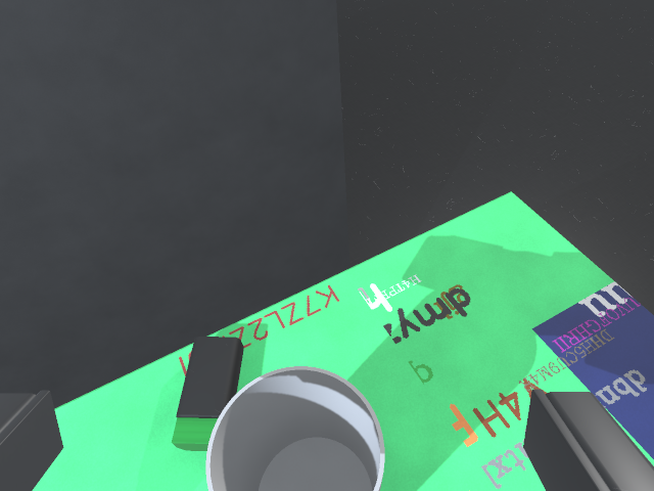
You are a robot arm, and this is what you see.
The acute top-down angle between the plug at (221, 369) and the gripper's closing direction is 88°.
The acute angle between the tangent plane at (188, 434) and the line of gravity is 90°.
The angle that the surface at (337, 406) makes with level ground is 89°.
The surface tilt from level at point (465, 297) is 0°.
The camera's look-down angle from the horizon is 51°.
